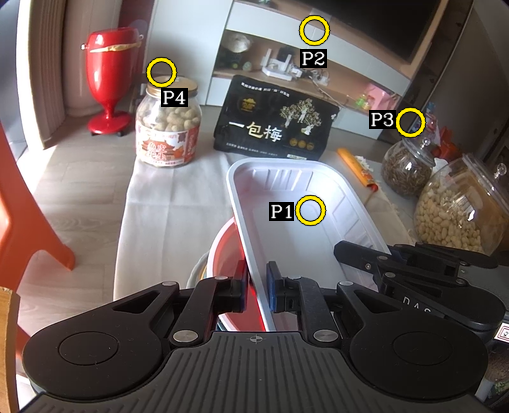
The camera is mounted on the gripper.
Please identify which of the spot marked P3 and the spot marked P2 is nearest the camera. spot marked P2
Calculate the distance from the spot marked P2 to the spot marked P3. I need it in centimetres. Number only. 164.7
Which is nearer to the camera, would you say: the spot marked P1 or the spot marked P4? spot marked P1
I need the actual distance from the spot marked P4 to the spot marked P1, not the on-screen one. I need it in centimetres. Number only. 147.7
